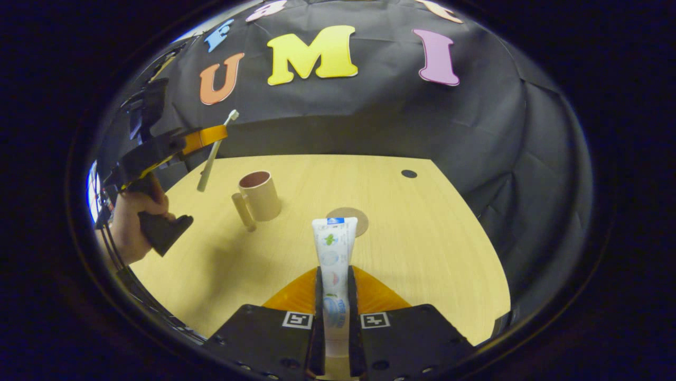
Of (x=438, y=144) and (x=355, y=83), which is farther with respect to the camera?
(x=438, y=144)

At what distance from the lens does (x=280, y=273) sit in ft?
0.773

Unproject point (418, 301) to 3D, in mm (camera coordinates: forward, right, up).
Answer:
(186, 118, -179)

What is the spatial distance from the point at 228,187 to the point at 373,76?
2.023 ft

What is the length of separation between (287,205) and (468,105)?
70.6 centimetres

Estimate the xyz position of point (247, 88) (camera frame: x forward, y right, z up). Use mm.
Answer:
(457, -353, 467)

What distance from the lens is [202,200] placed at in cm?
39.6

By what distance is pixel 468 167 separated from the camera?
54.6cm

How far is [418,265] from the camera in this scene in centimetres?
24.2

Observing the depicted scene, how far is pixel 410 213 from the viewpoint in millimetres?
353

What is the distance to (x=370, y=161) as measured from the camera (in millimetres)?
572

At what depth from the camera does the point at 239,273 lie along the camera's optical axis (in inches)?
8.89

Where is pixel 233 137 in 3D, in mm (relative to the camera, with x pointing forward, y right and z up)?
(595, -460, 284)

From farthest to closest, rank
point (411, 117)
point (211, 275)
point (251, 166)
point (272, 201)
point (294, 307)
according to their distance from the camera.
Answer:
point (251, 166) > point (411, 117) > point (272, 201) > point (211, 275) > point (294, 307)

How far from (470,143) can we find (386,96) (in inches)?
14.85

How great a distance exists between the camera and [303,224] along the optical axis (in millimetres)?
331

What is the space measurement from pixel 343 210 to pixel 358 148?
0.334 meters

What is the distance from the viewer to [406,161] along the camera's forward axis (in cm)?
57.7

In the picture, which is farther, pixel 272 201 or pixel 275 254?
pixel 272 201

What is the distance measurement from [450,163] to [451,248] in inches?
17.97

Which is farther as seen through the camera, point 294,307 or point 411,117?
point 411,117

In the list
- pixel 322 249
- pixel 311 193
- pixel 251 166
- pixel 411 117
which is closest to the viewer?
pixel 322 249

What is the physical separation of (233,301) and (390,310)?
25.6cm
